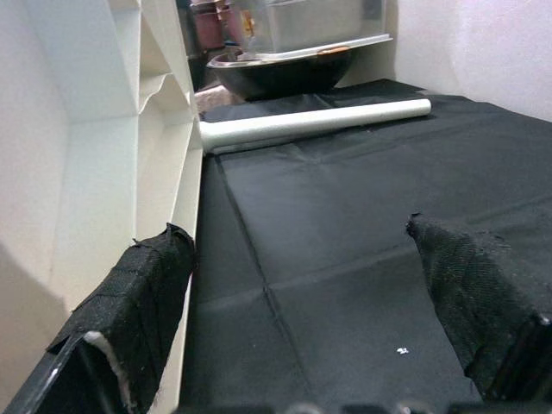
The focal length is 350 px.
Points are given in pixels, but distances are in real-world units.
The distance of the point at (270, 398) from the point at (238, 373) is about 3 cm.
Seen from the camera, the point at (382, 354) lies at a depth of 22 cm.
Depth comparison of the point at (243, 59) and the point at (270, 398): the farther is the point at (243, 59).
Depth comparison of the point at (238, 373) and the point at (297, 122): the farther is the point at (297, 122).
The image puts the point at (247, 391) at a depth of 21 cm.
